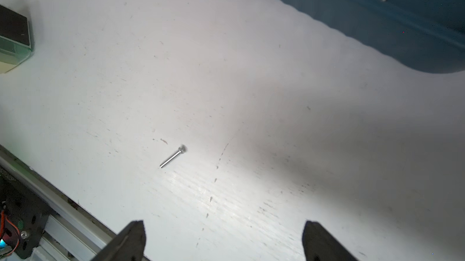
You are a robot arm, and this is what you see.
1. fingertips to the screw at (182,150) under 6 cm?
No
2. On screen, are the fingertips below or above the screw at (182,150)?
Below
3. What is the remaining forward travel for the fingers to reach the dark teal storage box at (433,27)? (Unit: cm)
5.8 cm
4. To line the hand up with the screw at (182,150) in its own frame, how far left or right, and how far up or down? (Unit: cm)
4.1 cm left / 3.3 cm down
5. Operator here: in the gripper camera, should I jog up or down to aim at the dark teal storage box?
Up
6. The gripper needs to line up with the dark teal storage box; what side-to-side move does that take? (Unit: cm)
11.8 cm right
